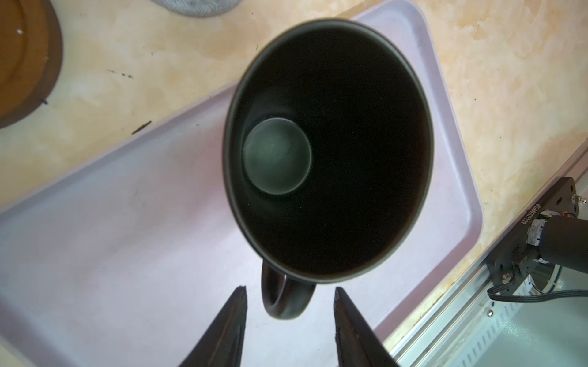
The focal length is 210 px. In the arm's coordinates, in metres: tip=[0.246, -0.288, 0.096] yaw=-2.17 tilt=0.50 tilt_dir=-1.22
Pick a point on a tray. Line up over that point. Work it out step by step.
Tray: pixel (127, 256)
Where the gripper would land: (288, 298)
Gap right in the image ≈ -0.092 m
Gap up in the image ≈ -0.002 m
Image right, in the arm's axes = (cos(yaw), sin(yaw)) = (cos(-2.17), sin(-2.17)) = (-0.564, -0.826)
Image up, in the arm's axes = (-sin(yaw), cos(yaw)) = (0.826, -0.564)
Move = gap right × image right + gap up × image up = -0.092 × (-0.564, -0.826) + (-0.002) × (0.826, -0.564) = (0.050, 0.077) m
Target = tip + move = (0.246, -0.288) + (0.050, 0.077) = (0.296, -0.211) m
Length of the move = √(0.050² + 0.077²) = 0.092 m
Lined up to begin with (within 0.02 m)? 0.092 ≥ 0.02, so no
